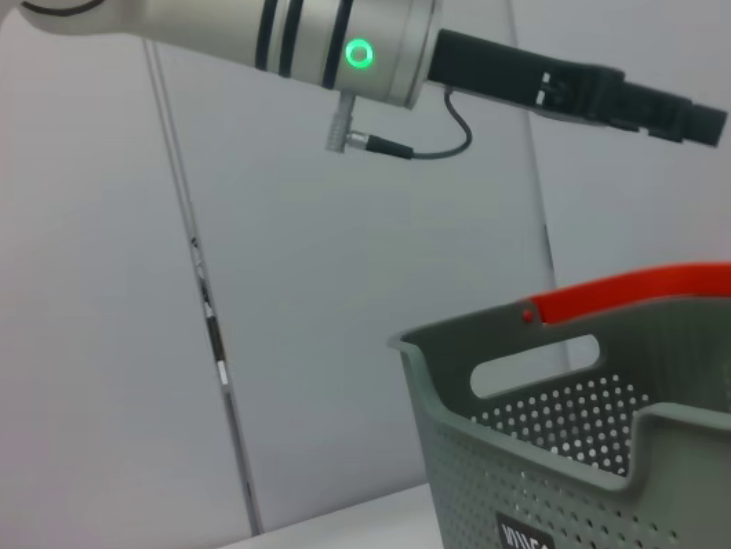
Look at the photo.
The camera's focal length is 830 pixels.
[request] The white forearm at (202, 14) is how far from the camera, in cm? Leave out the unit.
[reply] 40.1
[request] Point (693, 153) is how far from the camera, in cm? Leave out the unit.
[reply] 66.1
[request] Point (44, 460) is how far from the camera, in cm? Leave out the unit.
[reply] 75.5
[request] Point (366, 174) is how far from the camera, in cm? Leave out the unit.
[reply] 81.2
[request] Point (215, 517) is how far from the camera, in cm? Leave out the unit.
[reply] 79.3
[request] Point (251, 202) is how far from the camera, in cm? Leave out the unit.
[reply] 78.6
